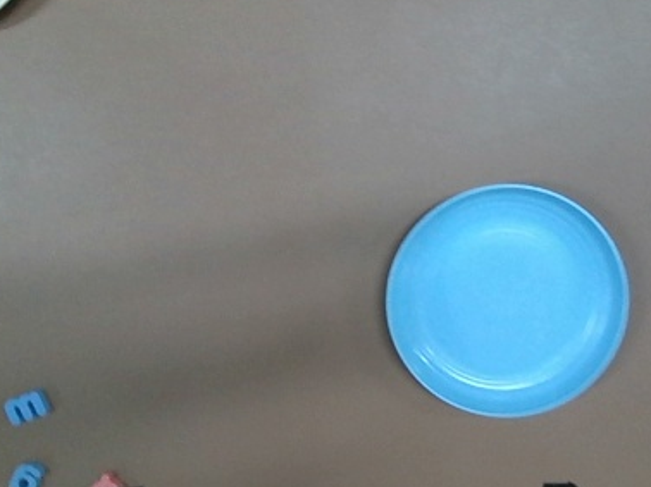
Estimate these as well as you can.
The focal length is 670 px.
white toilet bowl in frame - no
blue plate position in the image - (510, 300)
